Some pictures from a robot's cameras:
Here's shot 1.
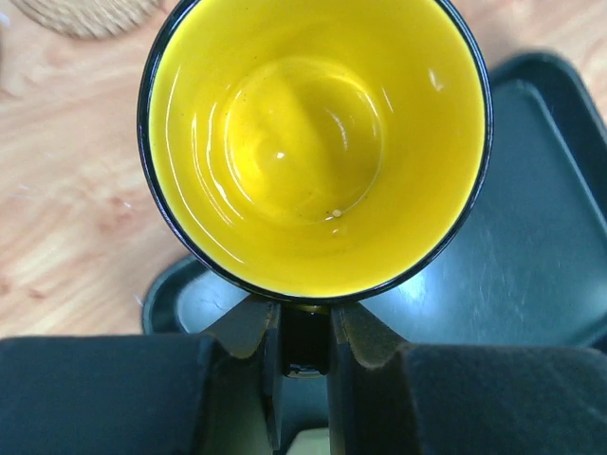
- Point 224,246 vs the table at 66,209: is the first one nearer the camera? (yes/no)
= Yes.
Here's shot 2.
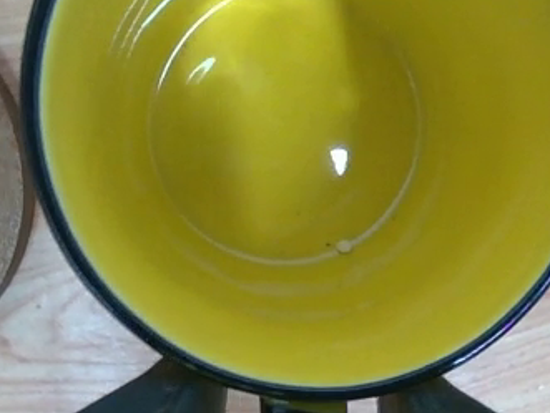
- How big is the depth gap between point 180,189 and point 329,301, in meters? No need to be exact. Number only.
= 0.02
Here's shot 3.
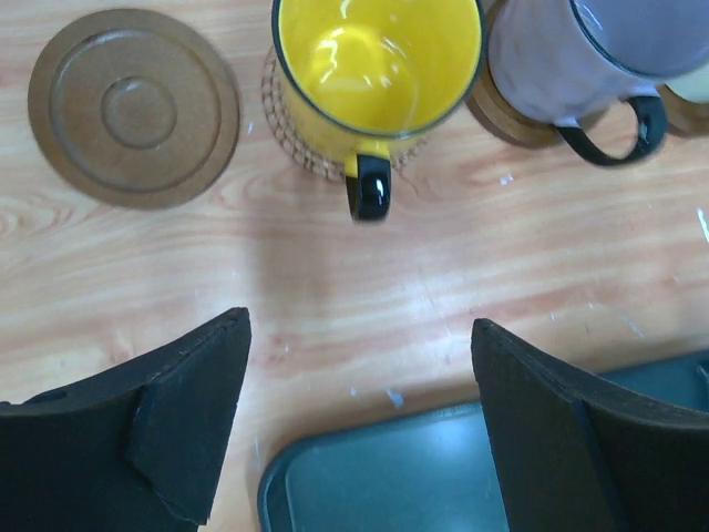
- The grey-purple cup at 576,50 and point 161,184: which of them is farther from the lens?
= point 161,184
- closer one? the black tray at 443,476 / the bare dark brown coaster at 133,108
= bare dark brown coaster
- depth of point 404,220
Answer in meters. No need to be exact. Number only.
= 0.27
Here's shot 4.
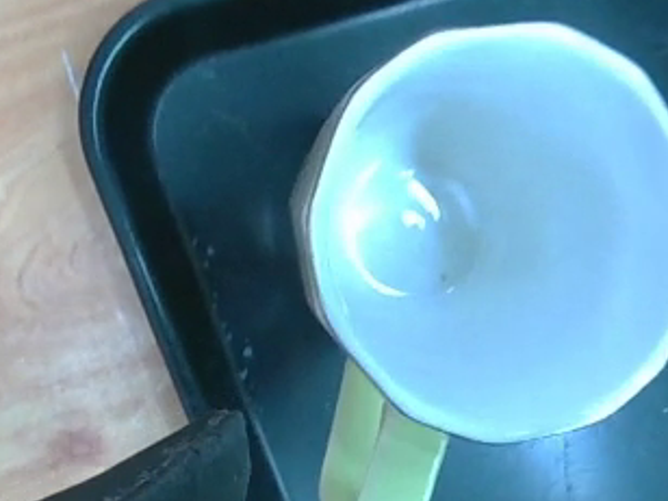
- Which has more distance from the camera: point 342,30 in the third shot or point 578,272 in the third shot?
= point 578,272 in the third shot
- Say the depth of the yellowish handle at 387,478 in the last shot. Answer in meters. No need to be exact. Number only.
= 0.18
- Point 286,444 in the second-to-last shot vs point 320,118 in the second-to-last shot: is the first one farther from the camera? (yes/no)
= Yes.
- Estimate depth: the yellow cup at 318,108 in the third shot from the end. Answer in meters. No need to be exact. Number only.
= 0.15
